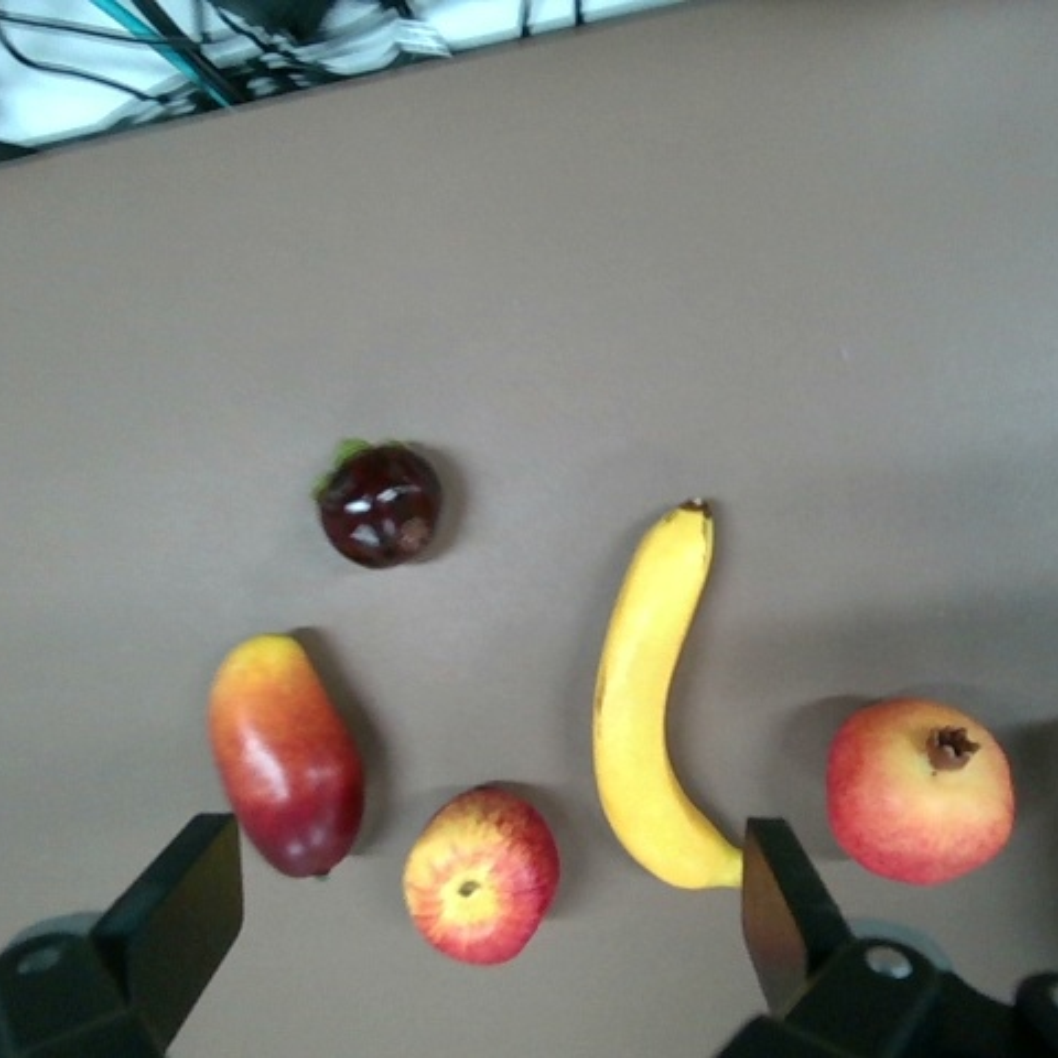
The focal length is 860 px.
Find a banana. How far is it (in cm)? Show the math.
Location: (653, 697)
Opposite edges: (644, 536), (673, 884)
Size in pixels = sqrt((673 - 644)^2 + (884 - 536)^2) = 349 px
Physical size: about 16.5 cm
Distance = focal length * physical size / size in pixels = 860 * 16.5 / 349 = 40.7 cm
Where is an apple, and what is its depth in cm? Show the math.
Location: (481, 873)
Opposite edges: (436, 946), (530, 804)
Size in pixels = sqrt((530 - 436)^2 + (946 - 804)^2) = 170 px
Physical size: about 7.5 cm
Distance = focal length * physical size / size in pixels = 860 * 7.5 / 170 = 37.9 cm
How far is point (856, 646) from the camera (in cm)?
41.6
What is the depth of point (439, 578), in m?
0.446
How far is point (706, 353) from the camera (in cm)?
42.2
